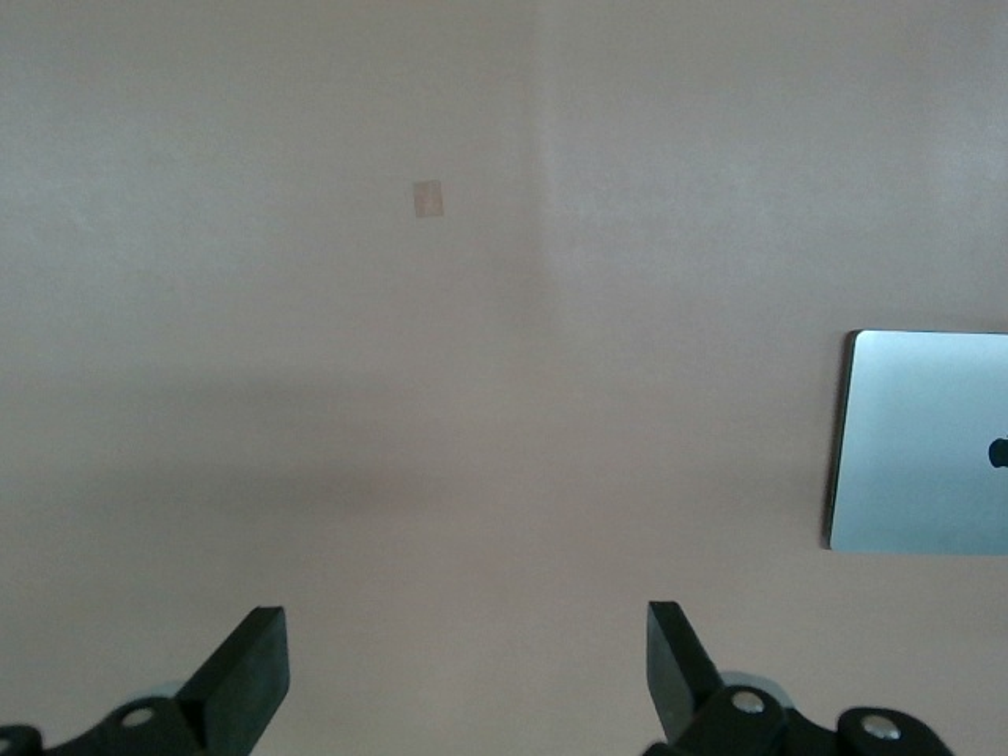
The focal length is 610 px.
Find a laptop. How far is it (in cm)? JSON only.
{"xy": [919, 487], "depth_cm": 56.4}
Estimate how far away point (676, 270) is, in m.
0.532
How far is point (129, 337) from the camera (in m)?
0.528
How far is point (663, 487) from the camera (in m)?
0.563
